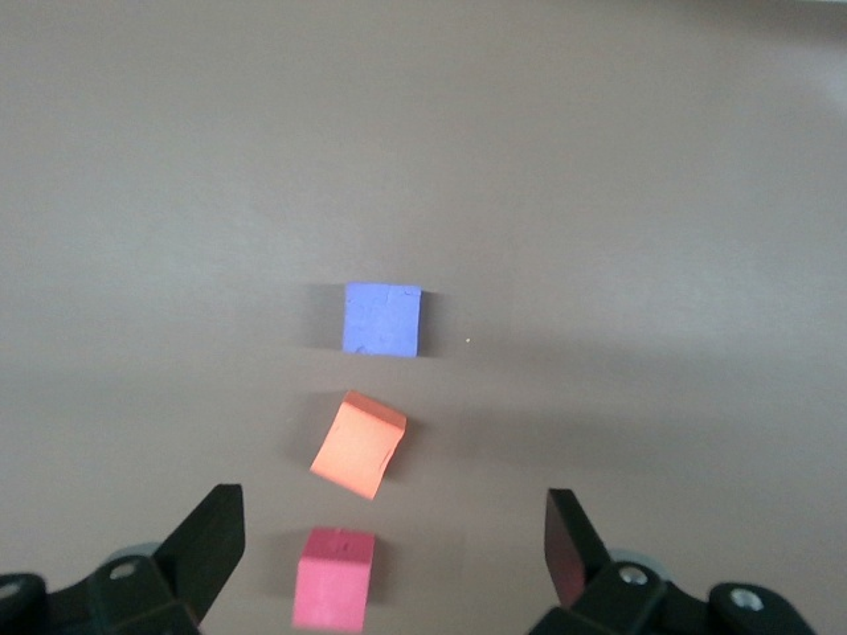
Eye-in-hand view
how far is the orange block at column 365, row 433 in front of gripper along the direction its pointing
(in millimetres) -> 264 millimetres
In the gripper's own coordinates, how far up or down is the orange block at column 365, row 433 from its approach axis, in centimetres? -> down: 5.4 centimetres
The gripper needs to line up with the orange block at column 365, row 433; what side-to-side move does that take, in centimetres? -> left: 4.2 centimetres
